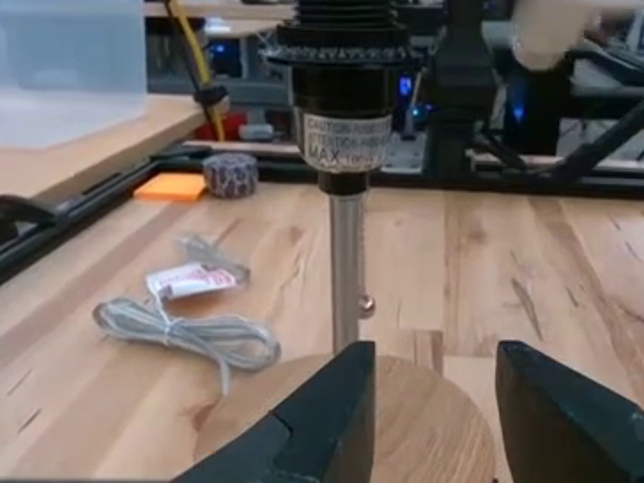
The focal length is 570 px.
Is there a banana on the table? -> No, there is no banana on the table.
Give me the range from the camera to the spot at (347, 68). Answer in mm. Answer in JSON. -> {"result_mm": 193}
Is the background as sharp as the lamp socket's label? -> No, the background is blurrier than the label.
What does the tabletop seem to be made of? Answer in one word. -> Wood
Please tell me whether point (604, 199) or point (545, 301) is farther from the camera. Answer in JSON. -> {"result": "point (604, 199)"}
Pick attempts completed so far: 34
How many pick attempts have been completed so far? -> 34 pick attempts have been completed so far.
